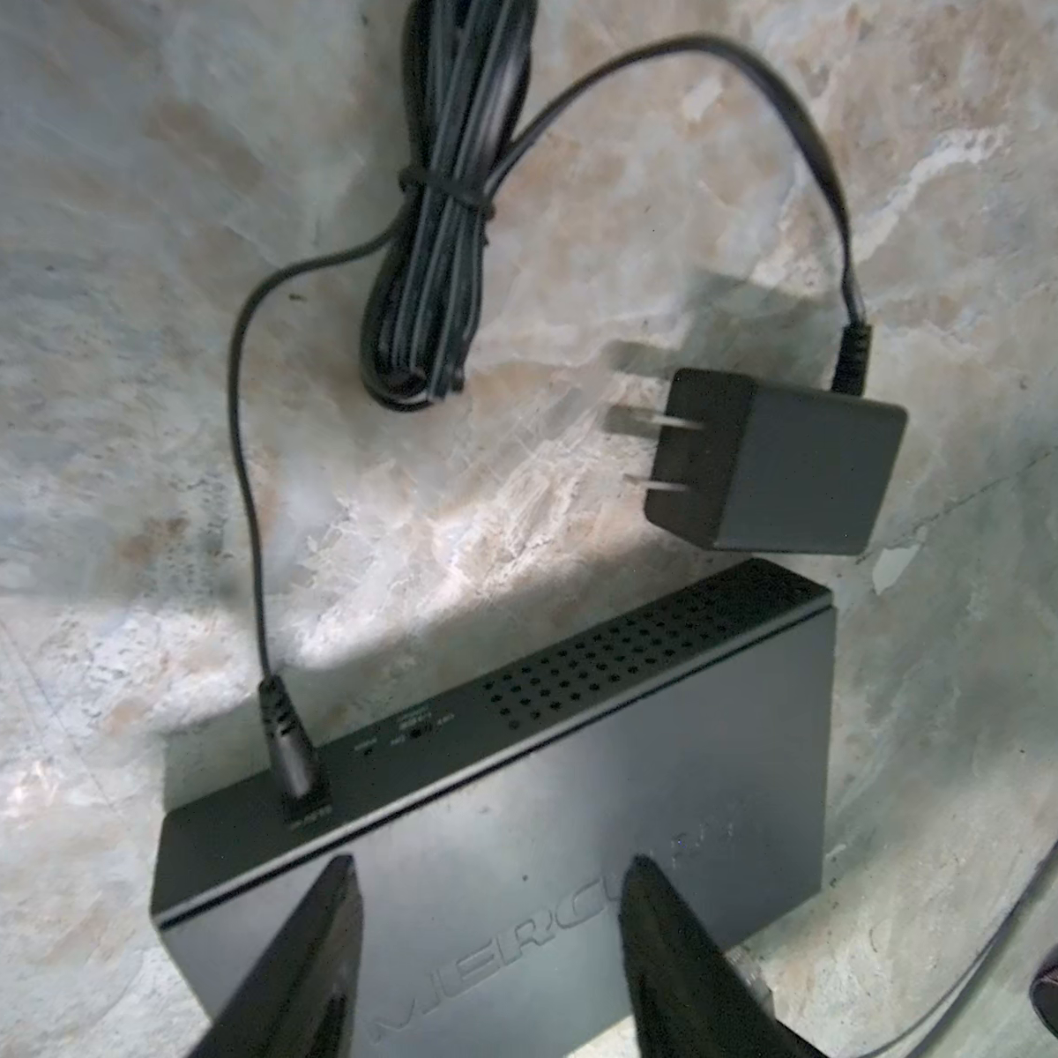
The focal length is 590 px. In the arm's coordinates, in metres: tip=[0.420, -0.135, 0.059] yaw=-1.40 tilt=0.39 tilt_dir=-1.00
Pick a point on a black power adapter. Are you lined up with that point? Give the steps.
Black power adapter: pixel (778, 464)
Where the gripper would land: (431, 769)
Gap right in the image ≈ 0.076 m
Gap up in the image ≈ 0.054 m
Image right, in the arm's axes = (cos(yaw), sin(yaw)) = (cos(-1.40), sin(-1.40)) = (0.170, -0.985)
Image up, in the arm's axes = (-sin(yaw), cos(yaw)) = (0.985, 0.170)
Move = gap right × image right + gap up × image up = 0.076 × (0.170, -0.985) + 0.054 × (0.985, 0.170) = (0.066, -0.066) m
Target = tip + move = (0.420, -0.135) + (0.066, -0.066) = (0.486, -0.201) m
Length of the move = √(0.066² + (-0.066)²) = 0.093 m
Lined up (within 0.02 m)? 0.093 ≥ 0.02, so no
